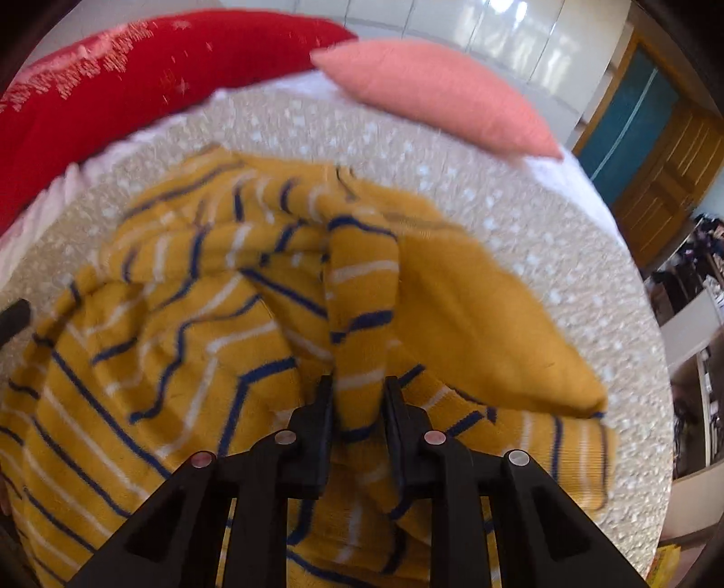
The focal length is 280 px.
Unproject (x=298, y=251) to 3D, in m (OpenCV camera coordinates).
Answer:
(-0.032, -0.032, 0.152)

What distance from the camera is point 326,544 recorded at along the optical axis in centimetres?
8.7

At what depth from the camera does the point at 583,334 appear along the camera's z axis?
20.6cm

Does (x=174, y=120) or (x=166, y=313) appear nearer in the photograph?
(x=166, y=313)

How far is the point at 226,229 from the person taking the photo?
14.1 cm

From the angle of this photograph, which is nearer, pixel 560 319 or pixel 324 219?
pixel 324 219

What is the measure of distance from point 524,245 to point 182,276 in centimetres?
30.2

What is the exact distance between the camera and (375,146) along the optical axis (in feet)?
0.962

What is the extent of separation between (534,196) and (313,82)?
1.741 feet

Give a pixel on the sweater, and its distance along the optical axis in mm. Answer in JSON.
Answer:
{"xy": [362, 317], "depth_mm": 119}

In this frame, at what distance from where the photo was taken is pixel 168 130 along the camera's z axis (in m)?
0.259

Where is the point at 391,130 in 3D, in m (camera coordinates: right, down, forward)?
(0.048, -0.242, 0.321)

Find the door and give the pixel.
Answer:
(656,149)

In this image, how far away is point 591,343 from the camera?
0.202 m

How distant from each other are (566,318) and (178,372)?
0.305m

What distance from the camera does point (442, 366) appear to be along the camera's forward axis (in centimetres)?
14.9

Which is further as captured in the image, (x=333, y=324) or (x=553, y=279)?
(x=553, y=279)

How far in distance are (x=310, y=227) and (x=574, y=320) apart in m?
0.254

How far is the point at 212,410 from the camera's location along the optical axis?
114mm
